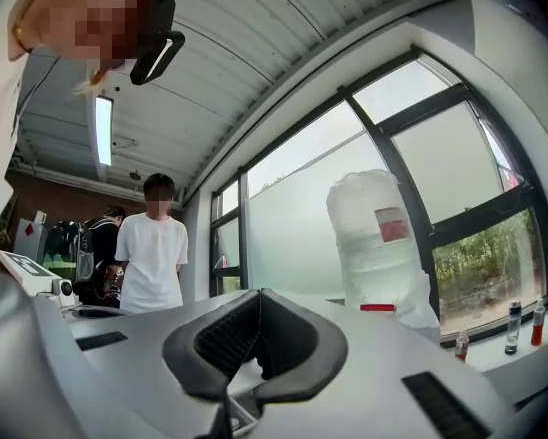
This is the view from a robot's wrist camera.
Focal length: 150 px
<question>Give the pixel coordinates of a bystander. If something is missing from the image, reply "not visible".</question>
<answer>(151, 252)</answer>
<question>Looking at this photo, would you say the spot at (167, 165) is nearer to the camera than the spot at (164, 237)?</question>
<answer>no</answer>
